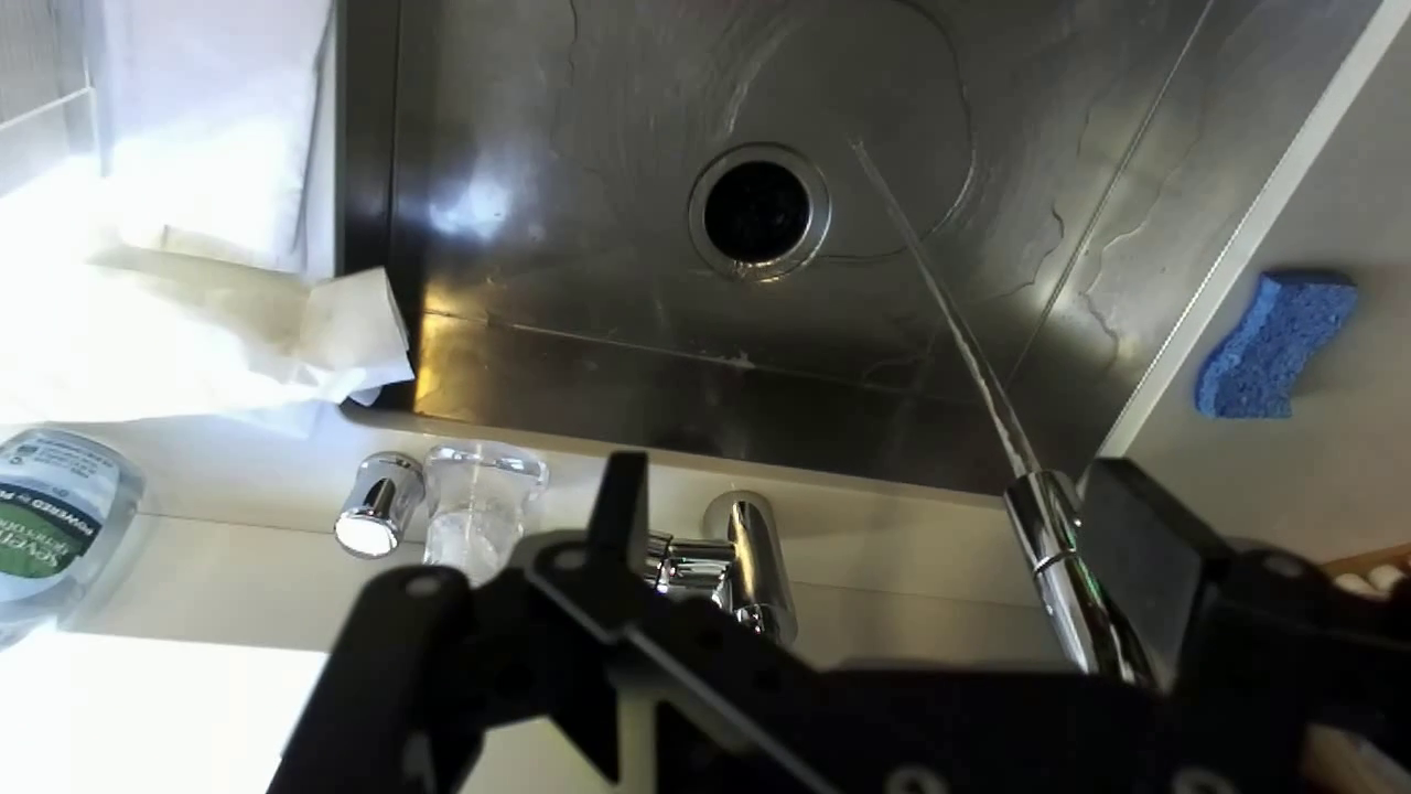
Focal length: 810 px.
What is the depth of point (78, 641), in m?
0.470
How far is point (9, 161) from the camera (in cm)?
36.4
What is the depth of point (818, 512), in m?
0.615
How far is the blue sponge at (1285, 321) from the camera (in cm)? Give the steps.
Real span ≈ 11.2 cm
Opposite edges: (1228, 418), (1318, 268)
Span in the image = √((1318 − 1228)² + (418 − 268)²) = 175 px
Depth = focal length × real span ÷ span in the image = 810 × 11.2 ÷ 175 = 51.8 cm
